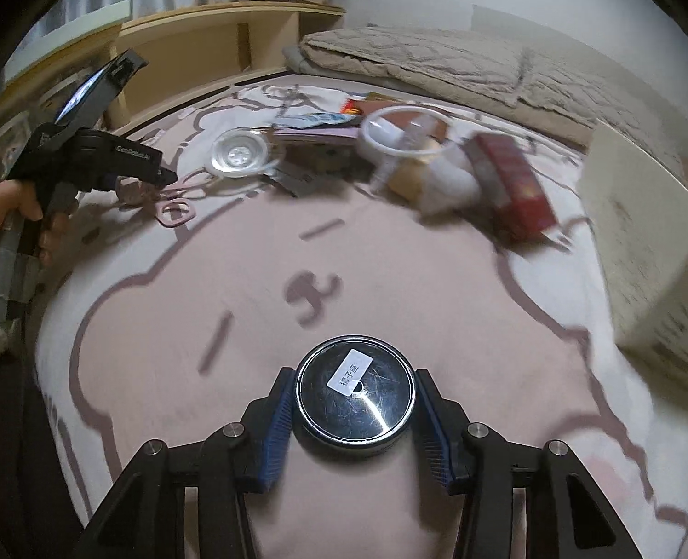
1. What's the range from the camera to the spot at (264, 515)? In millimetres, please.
approximately 74 mm
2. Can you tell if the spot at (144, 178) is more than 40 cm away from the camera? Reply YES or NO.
NO
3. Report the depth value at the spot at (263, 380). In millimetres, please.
approximately 114 mm
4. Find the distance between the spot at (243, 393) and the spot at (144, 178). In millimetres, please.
approximately 187 mm
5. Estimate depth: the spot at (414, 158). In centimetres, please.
approximately 19.6 cm
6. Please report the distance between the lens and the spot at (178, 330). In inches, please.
approximately 5.1 in
